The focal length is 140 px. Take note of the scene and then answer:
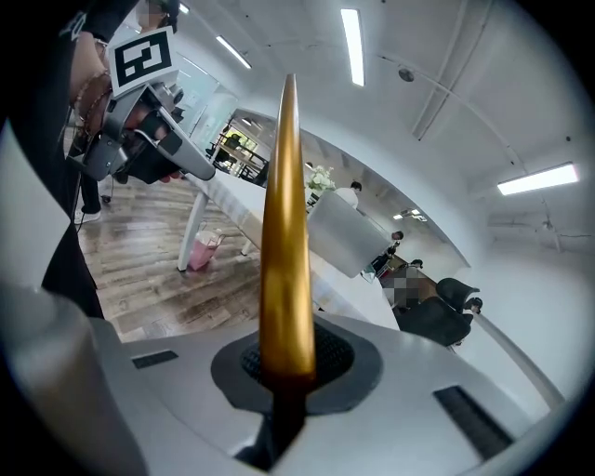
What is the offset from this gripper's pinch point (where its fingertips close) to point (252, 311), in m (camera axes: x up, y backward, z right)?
(-0.577, -0.994, -0.406)

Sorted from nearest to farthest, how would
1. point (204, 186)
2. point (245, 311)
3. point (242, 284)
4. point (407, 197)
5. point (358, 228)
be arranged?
point (358, 228), point (204, 186), point (245, 311), point (242, 284), point (407, 197)

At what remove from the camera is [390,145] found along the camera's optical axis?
90.49 inches

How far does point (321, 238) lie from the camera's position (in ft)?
1.87

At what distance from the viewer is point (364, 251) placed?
56.5 centimetres

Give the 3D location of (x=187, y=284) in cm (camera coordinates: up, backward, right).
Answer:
(-35.4, -88.4, -86.9)

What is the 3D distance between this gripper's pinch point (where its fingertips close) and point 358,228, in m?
0.50

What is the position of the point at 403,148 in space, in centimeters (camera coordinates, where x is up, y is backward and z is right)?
(186.7, -219.9, 213.0)

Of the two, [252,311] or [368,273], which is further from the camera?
[252,311]

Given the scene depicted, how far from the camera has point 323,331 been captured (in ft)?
0.25

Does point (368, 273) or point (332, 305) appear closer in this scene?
point (332, 305)

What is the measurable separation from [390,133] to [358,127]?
0.69m

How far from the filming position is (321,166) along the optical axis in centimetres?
84.6

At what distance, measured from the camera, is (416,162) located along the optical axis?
2.15 metres

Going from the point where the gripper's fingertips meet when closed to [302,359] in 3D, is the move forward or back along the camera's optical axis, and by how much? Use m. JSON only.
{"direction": "back", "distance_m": 0.042}

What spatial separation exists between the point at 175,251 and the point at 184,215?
729mm

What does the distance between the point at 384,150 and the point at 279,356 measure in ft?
11.34

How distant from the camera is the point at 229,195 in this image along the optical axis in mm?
583

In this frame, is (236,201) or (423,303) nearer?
(236,201)

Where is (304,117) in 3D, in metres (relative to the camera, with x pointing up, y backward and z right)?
(3.006, -2.840, 0.105)

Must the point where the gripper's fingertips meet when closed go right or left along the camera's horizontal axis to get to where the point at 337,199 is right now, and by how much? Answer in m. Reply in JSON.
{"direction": "right", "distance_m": 0.148}

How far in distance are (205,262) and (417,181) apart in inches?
143.00

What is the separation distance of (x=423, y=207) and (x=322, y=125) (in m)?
2.85

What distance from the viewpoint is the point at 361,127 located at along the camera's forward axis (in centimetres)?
243.9

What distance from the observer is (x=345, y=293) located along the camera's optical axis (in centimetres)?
45.8

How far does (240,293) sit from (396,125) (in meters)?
4.03

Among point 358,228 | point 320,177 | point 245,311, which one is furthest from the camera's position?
point 245,311
